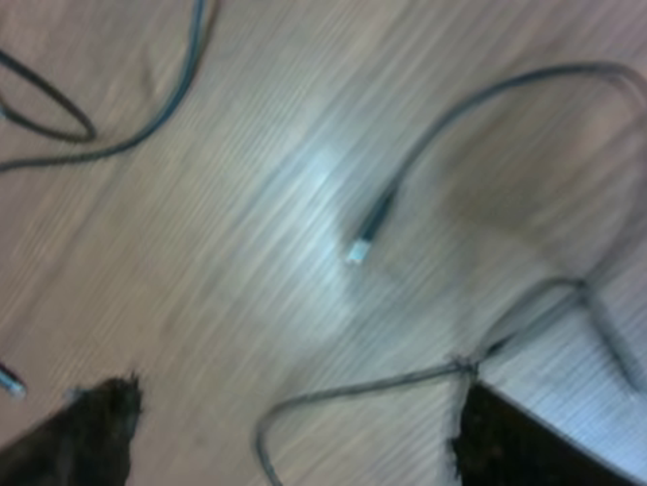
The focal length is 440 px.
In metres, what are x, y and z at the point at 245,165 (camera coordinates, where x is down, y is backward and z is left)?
(-0.047, -0.261, 0.047)

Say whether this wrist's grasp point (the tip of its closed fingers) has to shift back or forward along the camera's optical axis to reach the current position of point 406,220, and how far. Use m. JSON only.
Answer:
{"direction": "forward", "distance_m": 0.155}

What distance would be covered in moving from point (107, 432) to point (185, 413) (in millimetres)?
245

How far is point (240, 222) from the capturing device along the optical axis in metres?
0.268

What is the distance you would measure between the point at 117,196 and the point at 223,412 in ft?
0.524

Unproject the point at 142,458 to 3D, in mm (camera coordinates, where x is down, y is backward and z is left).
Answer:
(156, -310, 132)

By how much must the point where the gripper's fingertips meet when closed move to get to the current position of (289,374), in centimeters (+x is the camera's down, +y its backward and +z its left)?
(4.9, -18.3, 1.8)

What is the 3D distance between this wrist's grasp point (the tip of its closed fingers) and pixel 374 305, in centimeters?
17.0

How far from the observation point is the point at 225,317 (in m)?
0.280

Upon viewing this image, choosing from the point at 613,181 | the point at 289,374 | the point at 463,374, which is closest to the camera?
the point at 613,181

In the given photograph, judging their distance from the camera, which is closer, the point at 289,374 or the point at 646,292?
the point at 646,292

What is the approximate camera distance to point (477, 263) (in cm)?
24.6

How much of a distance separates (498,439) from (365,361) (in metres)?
0.195

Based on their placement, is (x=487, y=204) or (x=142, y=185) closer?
(x=487, y=204)

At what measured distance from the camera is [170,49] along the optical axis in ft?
0.846

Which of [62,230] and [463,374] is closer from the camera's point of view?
[463,374]

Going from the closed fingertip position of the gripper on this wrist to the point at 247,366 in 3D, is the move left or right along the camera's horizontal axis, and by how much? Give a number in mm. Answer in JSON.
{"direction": "left", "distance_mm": 45}

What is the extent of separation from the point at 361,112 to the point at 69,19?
19.6cm

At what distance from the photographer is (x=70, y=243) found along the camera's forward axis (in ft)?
0.959

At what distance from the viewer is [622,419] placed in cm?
24.6

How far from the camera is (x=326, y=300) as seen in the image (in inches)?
10.46

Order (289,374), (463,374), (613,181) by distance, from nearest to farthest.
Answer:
1. (613,181)
2. (463,374)
3. (289,374)

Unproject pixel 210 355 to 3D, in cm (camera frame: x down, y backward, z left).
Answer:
(7.4, -28.6, 7.5)

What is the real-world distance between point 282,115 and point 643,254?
206 millimetres

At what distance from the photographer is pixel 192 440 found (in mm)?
300

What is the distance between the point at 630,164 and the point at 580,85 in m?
0.047

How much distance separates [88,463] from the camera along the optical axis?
7.0cm
